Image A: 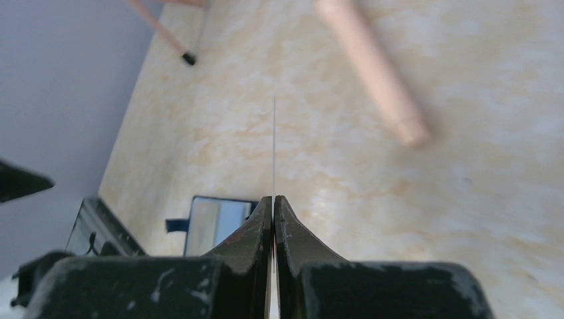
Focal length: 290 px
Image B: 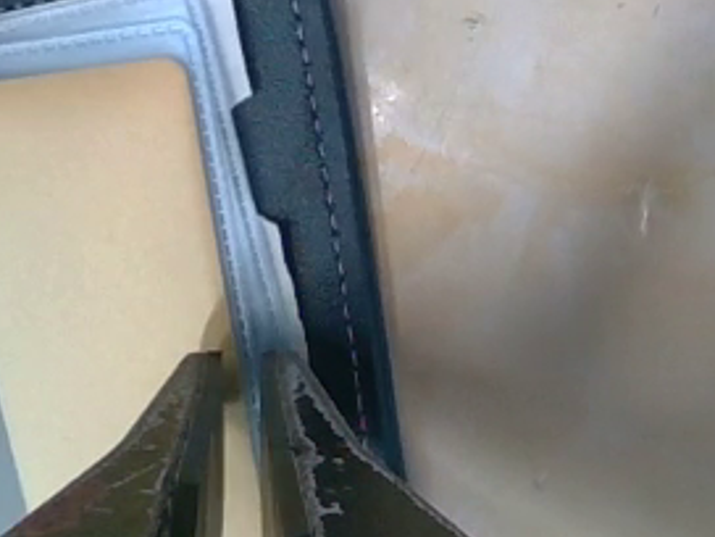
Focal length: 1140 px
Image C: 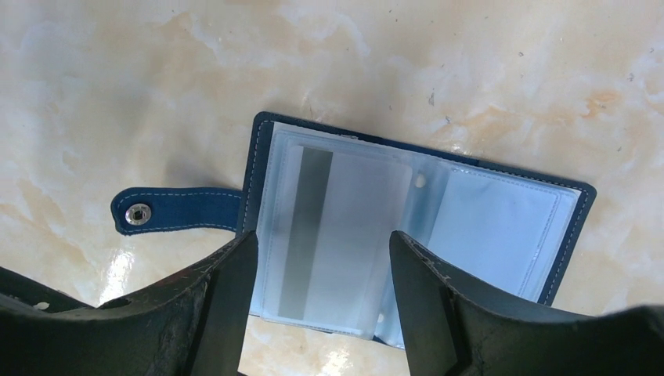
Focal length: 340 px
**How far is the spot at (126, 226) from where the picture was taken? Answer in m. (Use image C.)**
About 0.140 metres.

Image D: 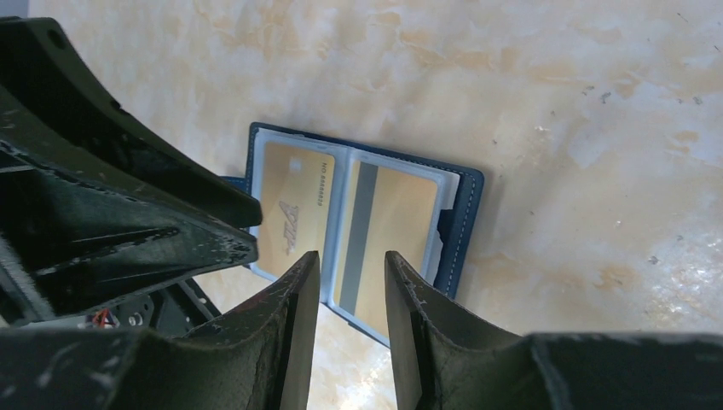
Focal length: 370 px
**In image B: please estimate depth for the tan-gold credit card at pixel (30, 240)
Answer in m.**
About 0.156 metres.

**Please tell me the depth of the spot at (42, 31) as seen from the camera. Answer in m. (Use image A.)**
About 0.596 metres.

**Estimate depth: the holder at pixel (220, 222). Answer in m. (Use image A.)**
About 0.406 metres.

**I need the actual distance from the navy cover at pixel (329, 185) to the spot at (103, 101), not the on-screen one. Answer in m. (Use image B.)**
About 0.032 metres.

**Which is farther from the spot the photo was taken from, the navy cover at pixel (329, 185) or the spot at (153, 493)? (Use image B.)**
The navy cover at pixel (329, 185).

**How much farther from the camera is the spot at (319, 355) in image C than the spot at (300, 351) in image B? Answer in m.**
0.041 metres.

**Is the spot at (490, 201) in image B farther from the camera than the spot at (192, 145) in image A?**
No.

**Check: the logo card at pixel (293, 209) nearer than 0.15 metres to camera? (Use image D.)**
No.

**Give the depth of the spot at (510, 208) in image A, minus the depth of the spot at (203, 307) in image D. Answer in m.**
-0.086 metres.

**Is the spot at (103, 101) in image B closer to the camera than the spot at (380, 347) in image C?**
Yes.

